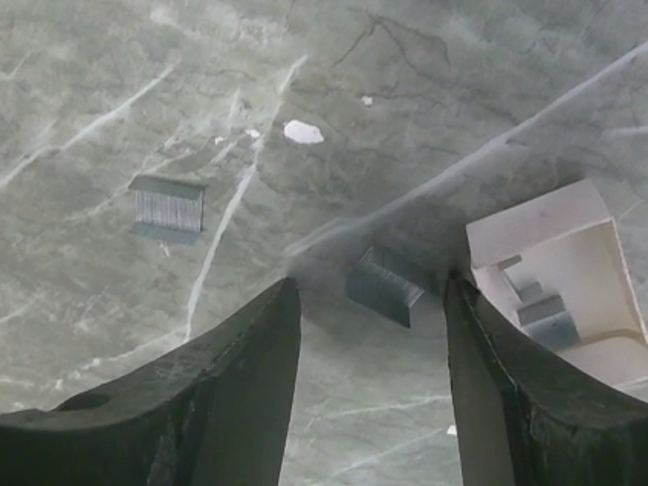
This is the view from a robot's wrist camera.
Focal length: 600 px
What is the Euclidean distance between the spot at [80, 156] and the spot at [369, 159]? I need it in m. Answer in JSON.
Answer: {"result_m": 0.063}
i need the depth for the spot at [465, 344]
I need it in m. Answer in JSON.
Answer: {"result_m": 0.110}
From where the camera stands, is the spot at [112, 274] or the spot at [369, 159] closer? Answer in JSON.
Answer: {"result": "spot at [369, 159]"}
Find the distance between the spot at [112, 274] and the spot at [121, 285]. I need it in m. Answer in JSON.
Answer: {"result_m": 0.004}
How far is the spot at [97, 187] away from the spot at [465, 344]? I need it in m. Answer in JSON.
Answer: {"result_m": 0.088}
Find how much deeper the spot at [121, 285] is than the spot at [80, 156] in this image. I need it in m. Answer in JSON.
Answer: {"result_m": 0.022}
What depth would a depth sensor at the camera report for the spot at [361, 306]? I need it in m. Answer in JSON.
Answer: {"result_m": 0.154}
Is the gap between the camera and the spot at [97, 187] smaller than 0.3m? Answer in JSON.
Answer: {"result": true}
